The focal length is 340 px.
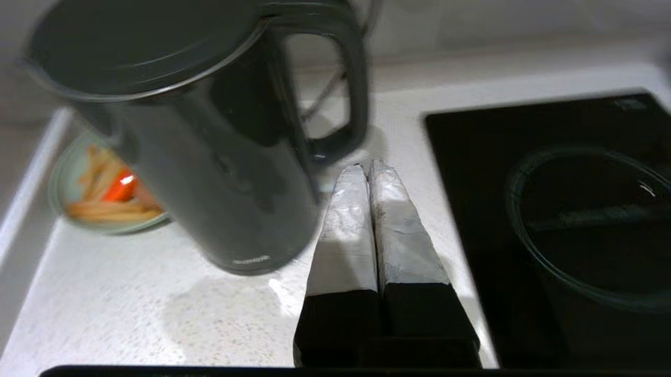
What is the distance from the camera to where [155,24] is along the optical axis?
18.1 cm

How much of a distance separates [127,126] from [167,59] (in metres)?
0.042

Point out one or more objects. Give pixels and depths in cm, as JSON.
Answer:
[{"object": "electric kettle", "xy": [209, 157], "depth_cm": 21.0}]

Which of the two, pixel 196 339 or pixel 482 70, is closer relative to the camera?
pixel 196 339

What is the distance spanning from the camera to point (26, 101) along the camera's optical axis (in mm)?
414

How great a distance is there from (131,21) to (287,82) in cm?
9.2

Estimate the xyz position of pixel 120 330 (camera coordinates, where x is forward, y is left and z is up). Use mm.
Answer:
(327, 207, -130)

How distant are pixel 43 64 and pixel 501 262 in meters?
0.385

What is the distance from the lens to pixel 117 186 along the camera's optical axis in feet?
1.270

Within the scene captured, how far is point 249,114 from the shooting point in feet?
0.670

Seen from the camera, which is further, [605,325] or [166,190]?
[605,325]

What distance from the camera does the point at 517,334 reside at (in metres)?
0.308

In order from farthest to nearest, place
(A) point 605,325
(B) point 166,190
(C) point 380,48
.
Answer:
1. (C) point 380,48
2. (A) point 605,325
3. (B) point 166,190

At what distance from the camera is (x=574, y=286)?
328 mm

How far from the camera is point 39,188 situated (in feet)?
1.364

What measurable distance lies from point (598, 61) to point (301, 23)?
498 millimetres

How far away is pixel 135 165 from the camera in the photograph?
0.213 meters

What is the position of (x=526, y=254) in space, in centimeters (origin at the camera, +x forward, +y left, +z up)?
(34.8, -19.6, -6.0)
